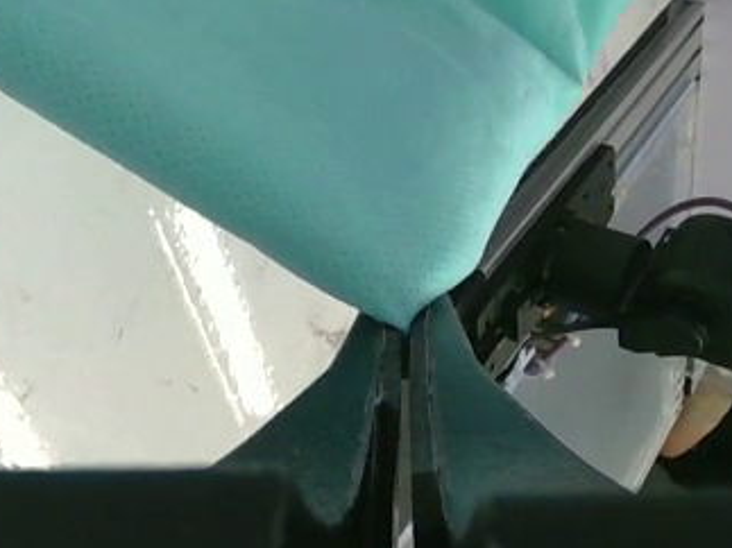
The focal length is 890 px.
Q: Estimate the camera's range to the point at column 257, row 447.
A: 8.8 cm.
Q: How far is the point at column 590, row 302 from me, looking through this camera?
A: 57.2 cm.
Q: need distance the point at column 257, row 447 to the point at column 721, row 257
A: 49.4 cm.
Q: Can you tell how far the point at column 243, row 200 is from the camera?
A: 13.9 cm.
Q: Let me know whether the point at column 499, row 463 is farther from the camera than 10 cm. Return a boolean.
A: False
